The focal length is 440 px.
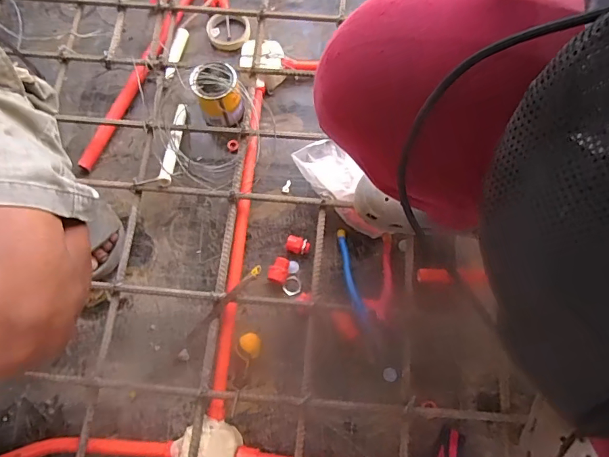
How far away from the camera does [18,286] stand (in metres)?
0.359

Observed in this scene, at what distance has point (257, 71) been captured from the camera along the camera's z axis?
84.3 centimetres

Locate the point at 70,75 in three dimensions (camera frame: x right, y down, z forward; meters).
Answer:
(-0.514, -0.336, 0.955)

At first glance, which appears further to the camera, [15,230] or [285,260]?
[285,260]

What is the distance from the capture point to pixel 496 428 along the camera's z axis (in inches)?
26.93

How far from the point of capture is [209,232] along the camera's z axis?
817 mm

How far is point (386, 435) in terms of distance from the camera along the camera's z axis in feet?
2.292

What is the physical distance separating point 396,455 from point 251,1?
994 mm

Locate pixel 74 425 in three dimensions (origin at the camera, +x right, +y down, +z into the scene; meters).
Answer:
(-0.373, 0.320, 0.708)

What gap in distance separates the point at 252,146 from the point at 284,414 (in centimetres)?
46.2

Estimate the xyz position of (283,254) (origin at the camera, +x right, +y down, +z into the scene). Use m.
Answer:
(-0.038, 0.048, 0.796)

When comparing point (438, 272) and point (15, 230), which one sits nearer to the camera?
point (15, 230)

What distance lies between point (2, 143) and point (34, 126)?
0.119 m

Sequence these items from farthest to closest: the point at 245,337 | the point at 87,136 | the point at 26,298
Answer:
1. the point at 87,136
2. the point at 245,337
3. the point at 26,298

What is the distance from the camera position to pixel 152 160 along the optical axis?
825mm

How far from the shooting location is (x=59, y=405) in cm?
71.8

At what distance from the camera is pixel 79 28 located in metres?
0.902

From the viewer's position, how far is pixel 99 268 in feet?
2.496

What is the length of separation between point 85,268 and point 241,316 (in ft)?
1.126

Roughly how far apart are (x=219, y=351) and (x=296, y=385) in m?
0.139

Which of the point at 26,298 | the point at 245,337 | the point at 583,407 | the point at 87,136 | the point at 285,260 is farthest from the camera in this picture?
the point at 87,136

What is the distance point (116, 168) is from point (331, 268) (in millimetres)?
470

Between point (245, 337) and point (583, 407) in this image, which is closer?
point (583, 407)
